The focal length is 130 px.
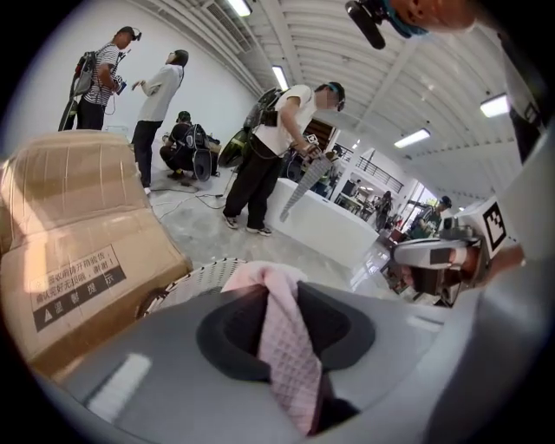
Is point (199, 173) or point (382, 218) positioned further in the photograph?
point (382, 218)

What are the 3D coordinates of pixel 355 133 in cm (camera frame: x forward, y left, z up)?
(305.2, -218.3, 257.3)

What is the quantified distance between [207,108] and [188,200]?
252.3 centimetres

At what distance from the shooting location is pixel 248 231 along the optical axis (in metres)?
1.337

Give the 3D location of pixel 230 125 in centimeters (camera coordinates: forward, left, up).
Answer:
(299.3, 139.0, 266.3)

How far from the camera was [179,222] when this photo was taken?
3.184 feet

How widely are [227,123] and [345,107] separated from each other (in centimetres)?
308.9

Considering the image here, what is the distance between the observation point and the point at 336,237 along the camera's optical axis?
4.859 feet

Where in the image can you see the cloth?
[290,365]

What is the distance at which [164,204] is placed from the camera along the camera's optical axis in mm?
1048

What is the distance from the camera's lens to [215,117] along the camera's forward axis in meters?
2.480

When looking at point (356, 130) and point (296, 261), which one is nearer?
point (296, 261)

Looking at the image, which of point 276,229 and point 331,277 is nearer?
point 331,277

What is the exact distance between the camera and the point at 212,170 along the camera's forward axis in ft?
7.766

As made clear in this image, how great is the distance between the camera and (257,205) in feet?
4.192

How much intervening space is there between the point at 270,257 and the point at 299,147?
0.953m

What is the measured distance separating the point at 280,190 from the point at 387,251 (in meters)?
3.918

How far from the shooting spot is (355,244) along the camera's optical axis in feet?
4.759
